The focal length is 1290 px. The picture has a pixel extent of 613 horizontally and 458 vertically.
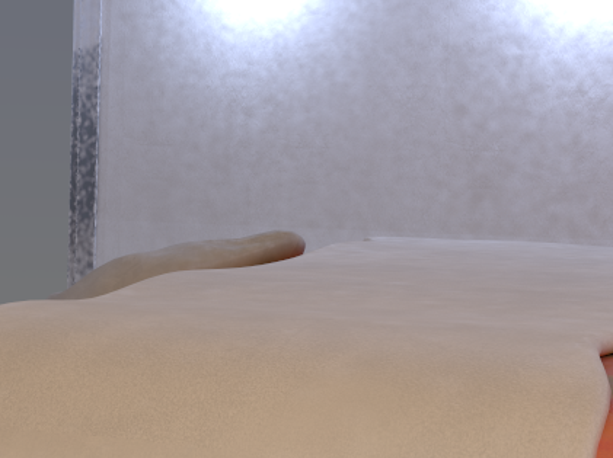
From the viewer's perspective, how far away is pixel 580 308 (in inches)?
43.6

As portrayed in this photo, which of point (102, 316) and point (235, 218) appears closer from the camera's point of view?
point (102, 316)

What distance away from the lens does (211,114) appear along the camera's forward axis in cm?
395

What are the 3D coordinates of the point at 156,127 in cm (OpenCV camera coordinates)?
(-47, -32, 400)

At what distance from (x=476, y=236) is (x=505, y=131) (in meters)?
0.31

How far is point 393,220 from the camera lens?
382cm

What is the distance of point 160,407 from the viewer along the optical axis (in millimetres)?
788

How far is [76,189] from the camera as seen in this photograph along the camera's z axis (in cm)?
407

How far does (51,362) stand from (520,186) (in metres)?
3.00

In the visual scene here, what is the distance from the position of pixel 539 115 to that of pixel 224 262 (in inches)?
78.6

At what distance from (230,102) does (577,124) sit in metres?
1.01

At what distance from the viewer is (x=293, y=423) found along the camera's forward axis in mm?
768

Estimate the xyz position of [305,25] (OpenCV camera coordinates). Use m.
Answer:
(-0.01, -0.60, 3.87)

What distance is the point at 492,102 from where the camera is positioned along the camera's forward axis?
374 cm

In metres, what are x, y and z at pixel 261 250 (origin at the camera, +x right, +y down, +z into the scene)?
(-0.07, 0.03, 1.92)

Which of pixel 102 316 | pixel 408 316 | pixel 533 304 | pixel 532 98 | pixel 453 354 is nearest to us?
pixel 453 354

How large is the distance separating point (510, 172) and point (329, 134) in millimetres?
532

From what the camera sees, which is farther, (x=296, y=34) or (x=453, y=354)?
(x=296, y=34)

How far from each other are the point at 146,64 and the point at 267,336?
3.22 m

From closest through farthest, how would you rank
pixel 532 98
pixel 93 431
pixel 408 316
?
pixel 93 431, pixel 408 316, pixel 532 98

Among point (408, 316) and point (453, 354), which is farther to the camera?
point (408, 316)

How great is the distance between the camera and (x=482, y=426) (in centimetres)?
75

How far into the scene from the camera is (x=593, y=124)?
3677 millimetres
